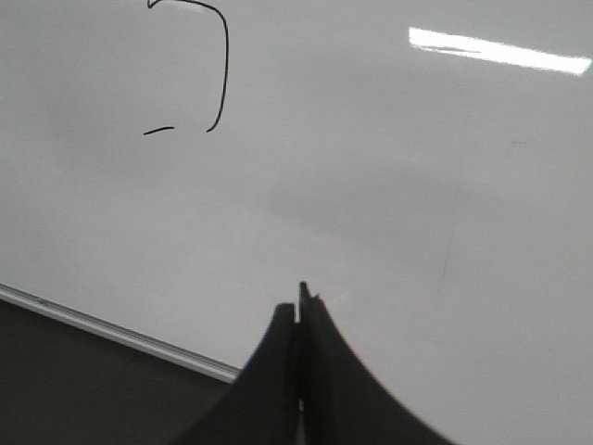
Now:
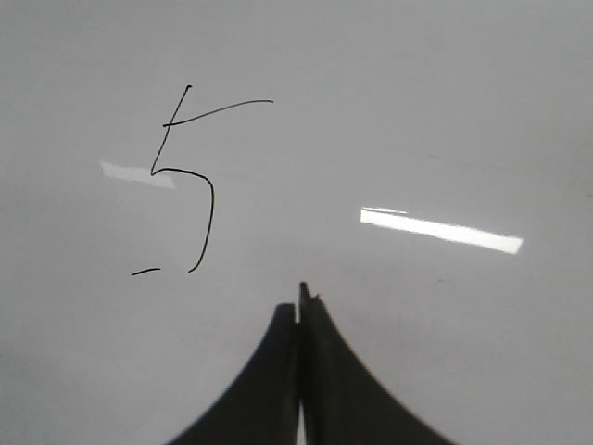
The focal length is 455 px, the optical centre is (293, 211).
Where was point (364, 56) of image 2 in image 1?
out of view
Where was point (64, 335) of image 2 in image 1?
[84, 197]
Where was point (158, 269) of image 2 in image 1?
[172, 128]
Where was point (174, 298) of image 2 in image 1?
[194, 162]
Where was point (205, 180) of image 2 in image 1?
[215, 13]
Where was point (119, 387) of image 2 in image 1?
[148, 251]
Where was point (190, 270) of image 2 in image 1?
[208, 129]
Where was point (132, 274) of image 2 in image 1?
[144, 134]
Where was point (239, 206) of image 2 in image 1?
[261, 47]
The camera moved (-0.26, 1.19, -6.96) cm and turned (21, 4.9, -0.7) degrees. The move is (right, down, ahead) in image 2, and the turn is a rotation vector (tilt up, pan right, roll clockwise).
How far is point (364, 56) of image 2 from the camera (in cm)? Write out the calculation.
Same point in image 1: out of view, so can't triangulate
Depth ≈ 39.5 cm
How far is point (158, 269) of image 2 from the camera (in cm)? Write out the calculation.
Same point in image 1: (172, 128)
Lens distortion: small
Corrected for the turn = (172, 128) rotated by (-21, -4.9, 0.7) degrees = (129, 295)
Parallax in x = 129 − 158 = -29 px
Pixels from centre = 129 − 293 = -164 px
Depth = (focal length × move right − pixels from centre × move ahead) / parallax = (455 × (-0.26) − (-164) × (-6.96)) / (-29) = (-118.3 − 1141.44) / (-29) = -1259.74 / (-29) = 43.4 cm
